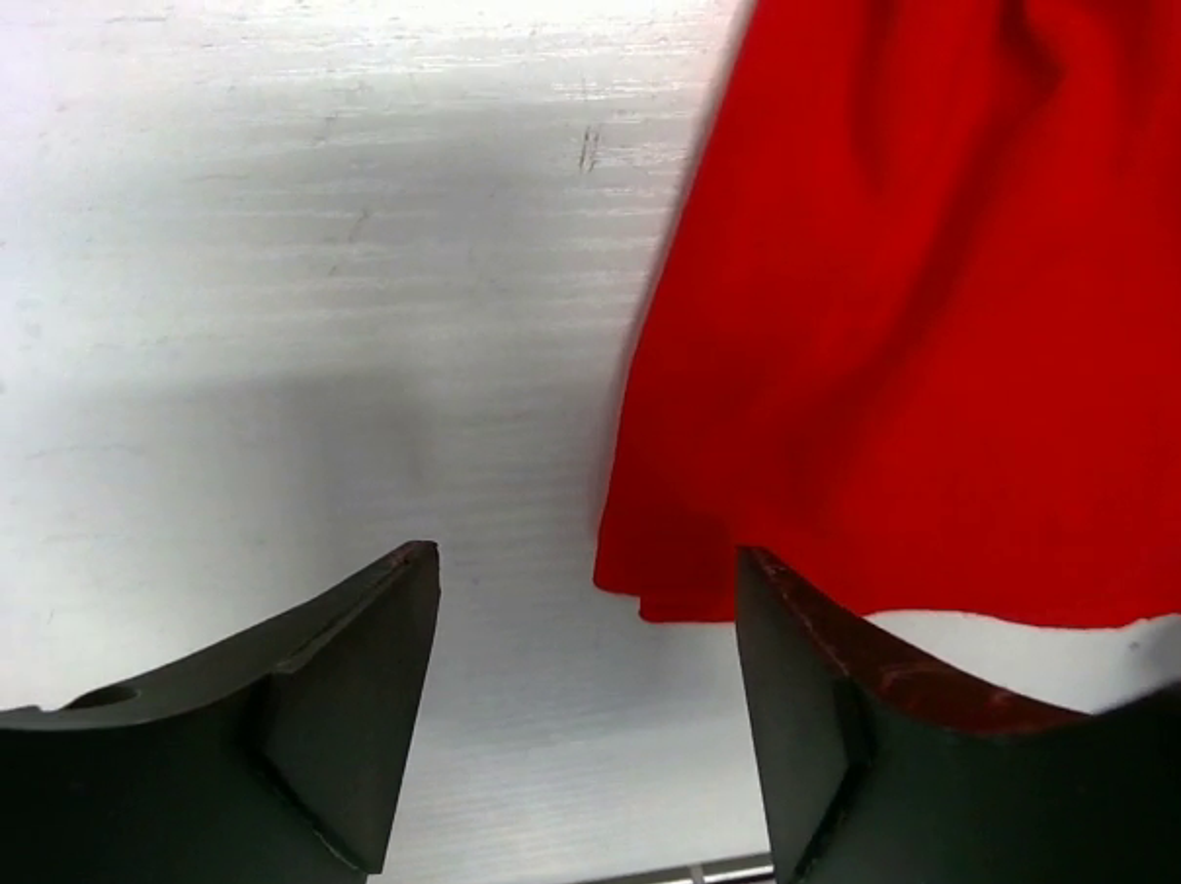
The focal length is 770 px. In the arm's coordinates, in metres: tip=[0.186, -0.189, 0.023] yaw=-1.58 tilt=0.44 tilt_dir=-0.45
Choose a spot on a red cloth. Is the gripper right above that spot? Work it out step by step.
Red cloth: at (939, 371)
Going straight down, the gripper lands at: (571, 520)
Offset right in the image ≈ 0.075 m
Offset up in the image ≈ 0.031 m
Image right, in the arm's axes = (cos(yaw), sin(yaw)) = (cos(-1.58), sin(-1.58)) = (-0.009, -1.000)
Image up, in the arm's axes = (-sin(yaw), cos(yaw)) = (1.000, -0.009)
Move = offset right × image right + offset up × image up = 0.075 × (-0.009, -1.000) + 0.031 × (1.000, -0.009) = (0.030, -0.075) m
Target = tip + move = (0.186, -0.189) + (0.030, -0.075) = (0.216, -0.264) m
Length of the move = √(0.030² + (-0.075)²) = 0.081 m
Lined up (within 0.02 m)? 0.081 ≥ 0.02, so no
